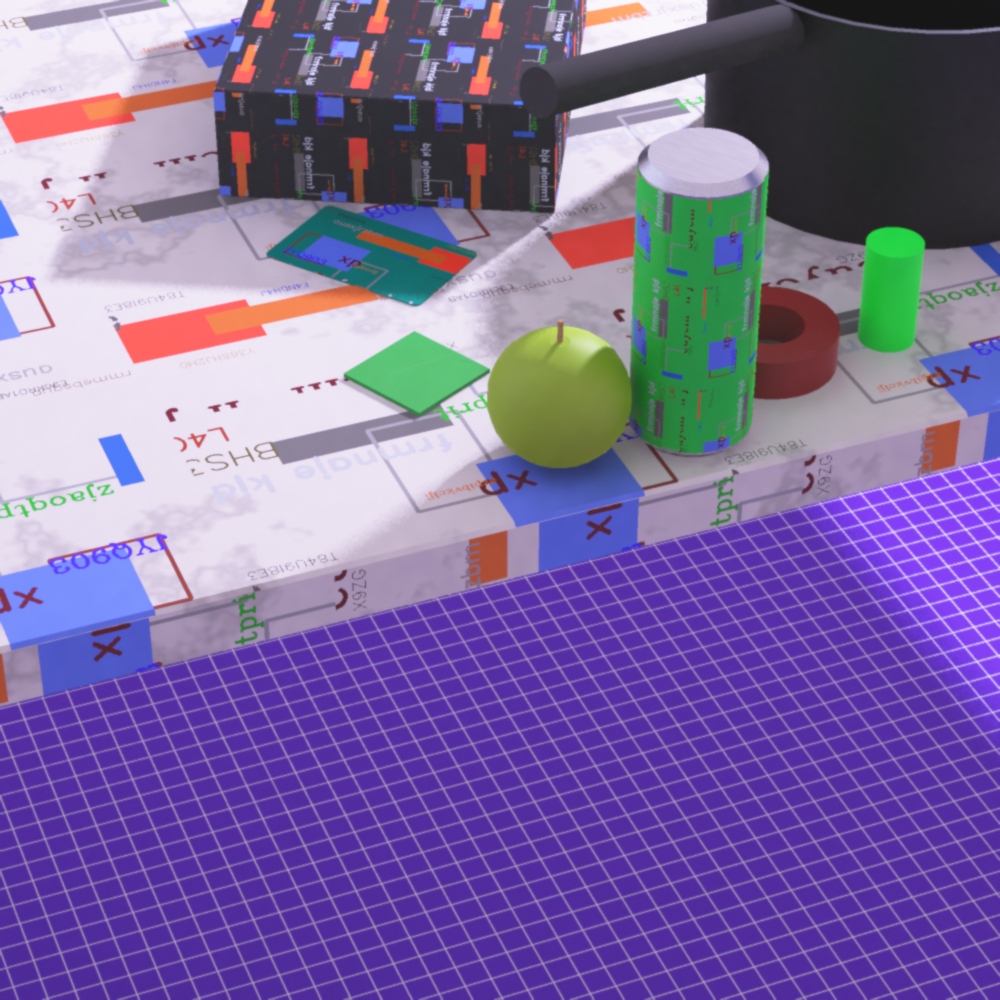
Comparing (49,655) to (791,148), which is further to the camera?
(791,148)

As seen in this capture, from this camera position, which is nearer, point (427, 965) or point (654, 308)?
point (654, 308)

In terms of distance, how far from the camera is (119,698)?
7.398 feet

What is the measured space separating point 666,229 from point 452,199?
24.7 centimetres

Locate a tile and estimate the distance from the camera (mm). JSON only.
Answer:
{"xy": [416, 373], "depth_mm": 1252}

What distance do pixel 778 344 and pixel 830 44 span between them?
0.15 meters

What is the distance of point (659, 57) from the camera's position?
4.004 ft

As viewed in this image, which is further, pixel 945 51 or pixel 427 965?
pixel 427 965

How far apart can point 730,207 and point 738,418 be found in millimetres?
108

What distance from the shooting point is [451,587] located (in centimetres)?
117.3

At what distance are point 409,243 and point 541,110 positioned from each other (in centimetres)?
17.4

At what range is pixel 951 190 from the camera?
1.32 metres

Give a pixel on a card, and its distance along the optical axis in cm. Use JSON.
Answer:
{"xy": [372, 255], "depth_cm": 133.3}

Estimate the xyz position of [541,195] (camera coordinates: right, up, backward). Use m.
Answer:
(0.020, 0.146, -1.359)

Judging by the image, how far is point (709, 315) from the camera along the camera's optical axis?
1.16 m

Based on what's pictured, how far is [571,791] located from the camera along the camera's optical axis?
2.17 m

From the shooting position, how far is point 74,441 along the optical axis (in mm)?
1213

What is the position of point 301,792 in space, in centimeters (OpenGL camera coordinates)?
(-15.2, -22.4, -216.7)

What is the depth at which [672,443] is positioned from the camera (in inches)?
47.15
